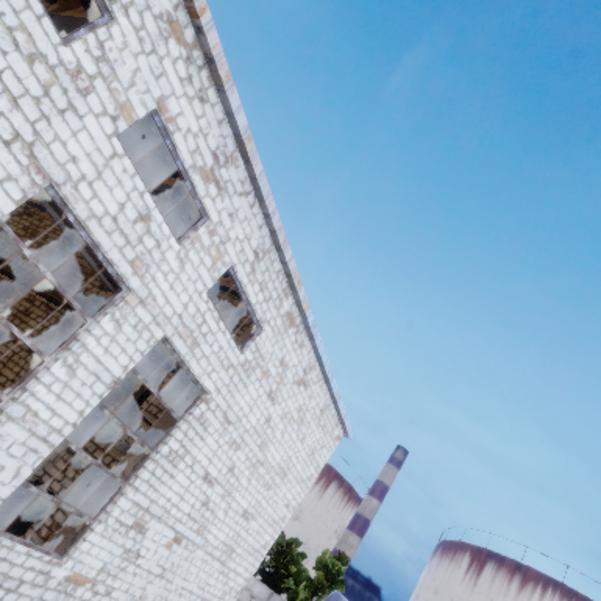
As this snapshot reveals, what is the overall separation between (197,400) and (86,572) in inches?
193

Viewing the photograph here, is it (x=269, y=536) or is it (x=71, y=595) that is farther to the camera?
(x=269, y=536)

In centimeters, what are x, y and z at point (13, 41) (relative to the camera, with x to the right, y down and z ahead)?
(-425, -387, 796)

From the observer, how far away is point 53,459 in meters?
15.3

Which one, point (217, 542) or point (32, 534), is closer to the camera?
point (32, 534)

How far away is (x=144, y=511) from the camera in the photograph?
14.0 metres

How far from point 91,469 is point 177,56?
11248mm

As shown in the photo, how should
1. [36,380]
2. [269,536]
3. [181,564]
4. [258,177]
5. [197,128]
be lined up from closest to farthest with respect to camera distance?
[36,380], [197,128], [258,177], [181,564], [269,536]

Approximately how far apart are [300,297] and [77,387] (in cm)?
725

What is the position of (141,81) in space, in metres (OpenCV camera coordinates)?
(-2.95, -4.10, 9.75)

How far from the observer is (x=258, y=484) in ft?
61.3

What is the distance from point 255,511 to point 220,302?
26.7ft

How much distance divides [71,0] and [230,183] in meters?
5.60

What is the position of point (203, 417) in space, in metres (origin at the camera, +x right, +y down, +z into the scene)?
(-2.74, 3.39, 14.71)

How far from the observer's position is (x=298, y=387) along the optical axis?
61.3 ft

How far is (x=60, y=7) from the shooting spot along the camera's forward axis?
12274mm

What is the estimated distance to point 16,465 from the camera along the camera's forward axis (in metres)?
10.4

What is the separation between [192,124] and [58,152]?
9.72 feet

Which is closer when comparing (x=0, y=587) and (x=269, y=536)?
(x=0, y=587)

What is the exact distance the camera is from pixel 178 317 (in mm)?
12581

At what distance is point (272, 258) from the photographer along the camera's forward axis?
1476 centimetres

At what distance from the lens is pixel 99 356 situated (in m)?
11.1

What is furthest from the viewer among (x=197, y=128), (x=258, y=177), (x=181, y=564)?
(x=181, y=564)
